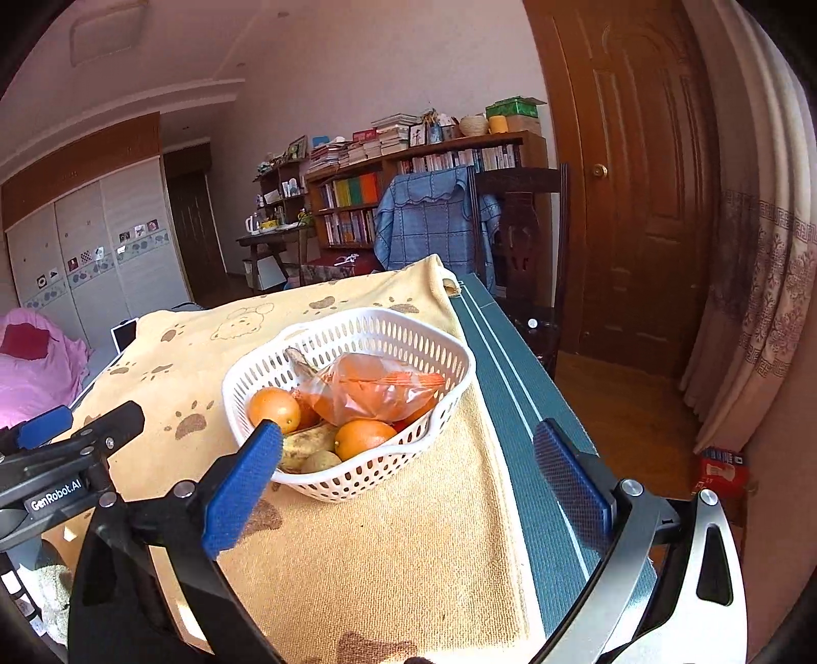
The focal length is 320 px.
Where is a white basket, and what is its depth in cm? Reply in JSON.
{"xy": [373, 330], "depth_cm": 30.5}
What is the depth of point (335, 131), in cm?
195.0
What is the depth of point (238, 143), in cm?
309.6
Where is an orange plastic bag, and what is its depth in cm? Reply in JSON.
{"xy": [361, 386], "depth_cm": 18.9}
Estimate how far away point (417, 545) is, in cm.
16.3
